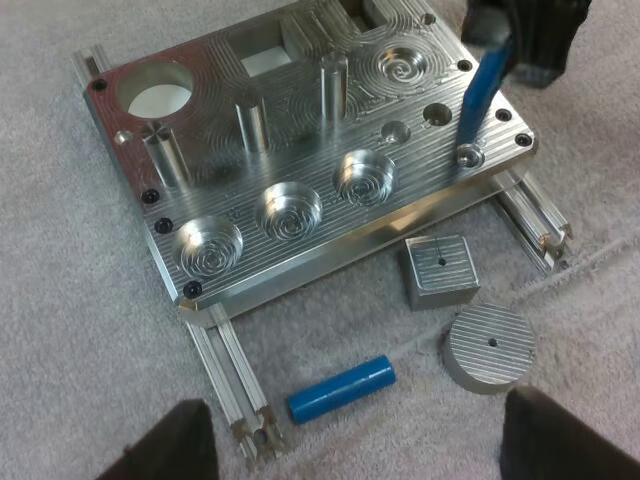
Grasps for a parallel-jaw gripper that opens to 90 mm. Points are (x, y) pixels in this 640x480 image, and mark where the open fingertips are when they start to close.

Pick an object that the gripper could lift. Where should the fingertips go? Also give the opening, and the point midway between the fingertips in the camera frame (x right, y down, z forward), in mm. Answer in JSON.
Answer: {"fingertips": [[222, 136], [285, 126]], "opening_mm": 39, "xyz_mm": [-48, -73, 372]}

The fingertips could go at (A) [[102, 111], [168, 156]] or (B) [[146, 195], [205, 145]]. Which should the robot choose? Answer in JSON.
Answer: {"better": "B", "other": "finger_hits_object"}

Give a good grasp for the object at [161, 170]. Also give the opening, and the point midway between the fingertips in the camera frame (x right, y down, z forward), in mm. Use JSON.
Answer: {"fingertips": [[136, 174], [200, 150]], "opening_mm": 39, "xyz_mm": [-96, -52, 360]}

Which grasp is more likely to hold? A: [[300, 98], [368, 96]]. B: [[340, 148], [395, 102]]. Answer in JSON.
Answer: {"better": "A", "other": "misses"}

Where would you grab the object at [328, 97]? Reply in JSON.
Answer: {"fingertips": [[304, 97], [364, 97]]}

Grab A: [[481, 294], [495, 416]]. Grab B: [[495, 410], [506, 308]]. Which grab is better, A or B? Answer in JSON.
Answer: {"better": "B", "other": "blocked"}

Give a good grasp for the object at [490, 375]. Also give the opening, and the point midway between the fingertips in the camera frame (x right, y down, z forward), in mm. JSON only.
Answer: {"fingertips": [[411, 344], [556, 378]], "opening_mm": 89, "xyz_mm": [92, 67, 375]}

